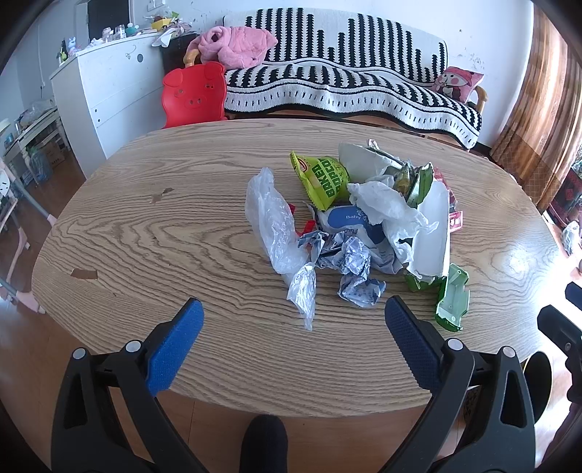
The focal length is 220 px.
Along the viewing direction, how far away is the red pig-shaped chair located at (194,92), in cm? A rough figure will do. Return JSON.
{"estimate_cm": 83}
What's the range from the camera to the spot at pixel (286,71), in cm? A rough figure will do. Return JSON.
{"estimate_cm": 84}
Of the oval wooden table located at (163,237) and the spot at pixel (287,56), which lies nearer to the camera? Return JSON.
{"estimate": "oval wooden table located at (163,237)"}
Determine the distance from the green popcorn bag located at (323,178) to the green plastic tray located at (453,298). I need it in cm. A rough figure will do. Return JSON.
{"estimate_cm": 20}
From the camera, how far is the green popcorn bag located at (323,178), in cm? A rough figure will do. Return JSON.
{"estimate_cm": 24}
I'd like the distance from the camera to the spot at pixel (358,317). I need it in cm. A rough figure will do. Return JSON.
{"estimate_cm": 19}
